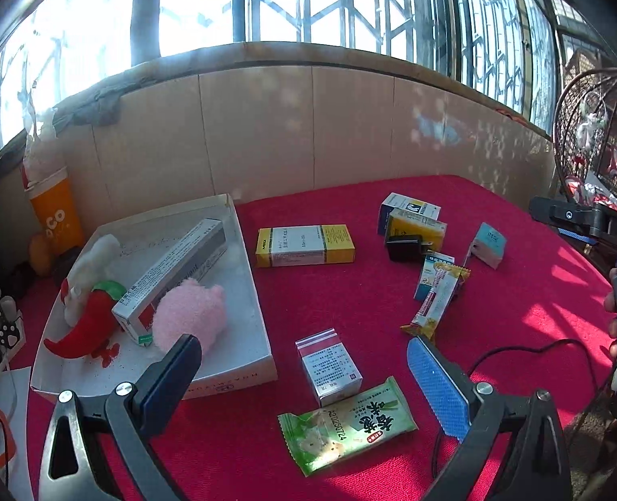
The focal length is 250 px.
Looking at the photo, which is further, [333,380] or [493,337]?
[493,337]

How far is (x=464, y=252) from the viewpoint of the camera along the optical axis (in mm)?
311

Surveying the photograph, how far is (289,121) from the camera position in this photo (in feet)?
1.316

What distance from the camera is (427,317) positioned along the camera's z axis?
195 millimetres

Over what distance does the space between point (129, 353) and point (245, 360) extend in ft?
0.406

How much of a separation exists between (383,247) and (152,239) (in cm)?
35.4

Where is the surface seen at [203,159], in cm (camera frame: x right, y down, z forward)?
(-17.7, -15.7, 37.6)

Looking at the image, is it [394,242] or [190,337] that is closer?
[190,337]

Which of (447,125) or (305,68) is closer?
(305,68)

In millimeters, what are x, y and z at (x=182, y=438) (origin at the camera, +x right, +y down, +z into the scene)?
(-95, 141, 127)

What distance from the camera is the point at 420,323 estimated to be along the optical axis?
0.641ft

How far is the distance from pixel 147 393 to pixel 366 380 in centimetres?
16.4

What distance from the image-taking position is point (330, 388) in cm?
14.3

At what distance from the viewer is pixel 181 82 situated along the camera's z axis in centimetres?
28.8

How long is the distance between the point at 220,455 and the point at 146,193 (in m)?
0.407

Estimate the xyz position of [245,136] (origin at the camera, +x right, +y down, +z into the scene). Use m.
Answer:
(-0.108, -0.197, 0.385)

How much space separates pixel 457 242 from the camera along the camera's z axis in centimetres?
33.2

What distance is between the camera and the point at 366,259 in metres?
0.302

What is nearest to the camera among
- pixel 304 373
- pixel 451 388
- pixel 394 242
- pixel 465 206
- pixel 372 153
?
pixel 451 388

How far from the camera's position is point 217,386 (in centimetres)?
14.9

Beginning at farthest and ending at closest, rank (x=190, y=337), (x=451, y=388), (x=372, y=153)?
(x=372, y=153) → (x=190, y=337) → (x=451, y=388)

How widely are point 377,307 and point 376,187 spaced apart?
32.8cm

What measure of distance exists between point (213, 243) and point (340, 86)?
1.217 ft
